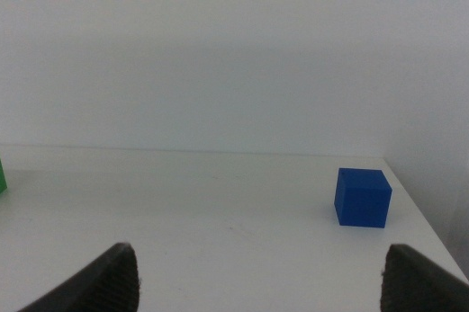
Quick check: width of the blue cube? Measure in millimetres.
Approx. 63 mm
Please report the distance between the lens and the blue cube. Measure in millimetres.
Approx. 462 mm
